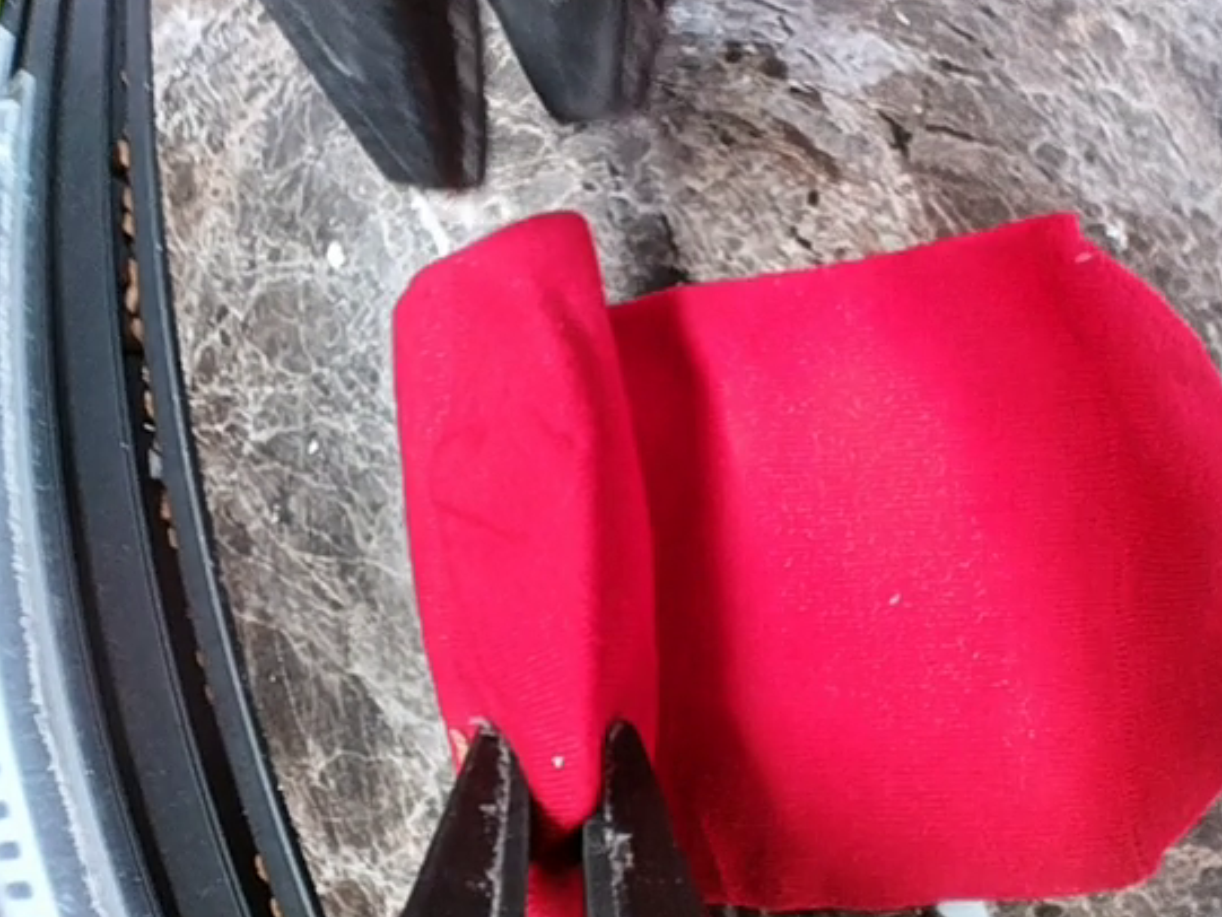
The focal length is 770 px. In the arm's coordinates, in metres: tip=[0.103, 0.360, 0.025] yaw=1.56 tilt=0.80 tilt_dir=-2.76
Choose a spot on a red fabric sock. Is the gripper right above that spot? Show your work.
Red fabric sock: pixel (897, 534)
Going straight down, the gripper lands at: (552, 749)
Gap right in the picture ≈ 0.037 m
Gap up in the picture ≈ 0.022 m
Picture right, in the arm's axes = (cos(yaw), sin(yaw)) = (cos(1.56), sin(1.56)) = (0.011, 1.000)
Picture up, in the arm's axes = (-sin(yaw), cos(yaw)) = (-1.000, 0.011)
Move = gap right × picture right + gap up × picture up = 0.037 × (0.011, 1.000) + 0.022 × (-1.000, 0.011) = (-0.022, 0.037) m
Goal = tip + move = (0.103, 0.360) + (-0.022, 0.037) = (0.081, 0.397) m
Distance to move = √((-0.022)² + 0.037²) = 0.043 m
Lined up (within 0.02 m)? 0.043 ≥ 0.02, so no
